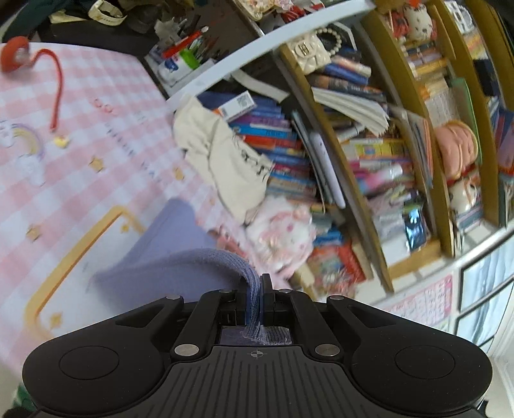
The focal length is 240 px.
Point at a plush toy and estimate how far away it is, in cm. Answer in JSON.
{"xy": [282, 229], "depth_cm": 61.8}
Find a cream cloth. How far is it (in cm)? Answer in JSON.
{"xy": [222, 160], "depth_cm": 57.7}
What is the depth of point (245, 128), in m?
0.65
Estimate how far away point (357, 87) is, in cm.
55.7
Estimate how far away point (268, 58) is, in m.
0.60
